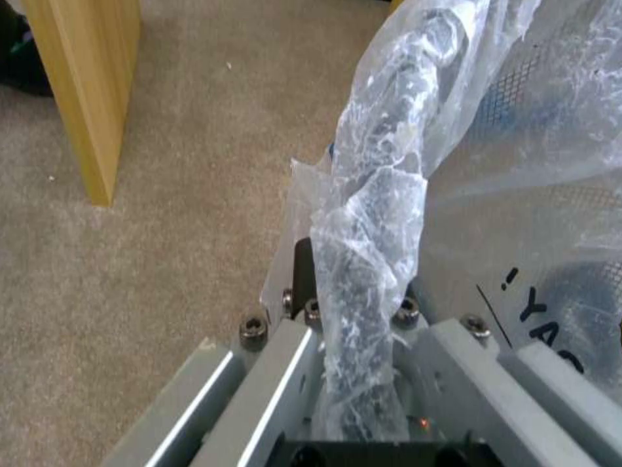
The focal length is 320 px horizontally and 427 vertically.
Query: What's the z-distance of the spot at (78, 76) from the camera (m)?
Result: Looks like 0.357 metres.
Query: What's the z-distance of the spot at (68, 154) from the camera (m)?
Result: Looks like 0.482 metres.
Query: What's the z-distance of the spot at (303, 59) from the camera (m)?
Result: Looks like 0.739 metres.
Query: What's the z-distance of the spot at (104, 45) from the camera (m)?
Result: Looks like 0.438 metres.
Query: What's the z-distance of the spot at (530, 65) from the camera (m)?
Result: Looks like 0.177 metres.
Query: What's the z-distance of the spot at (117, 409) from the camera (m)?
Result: Looks like 0.343 metres.
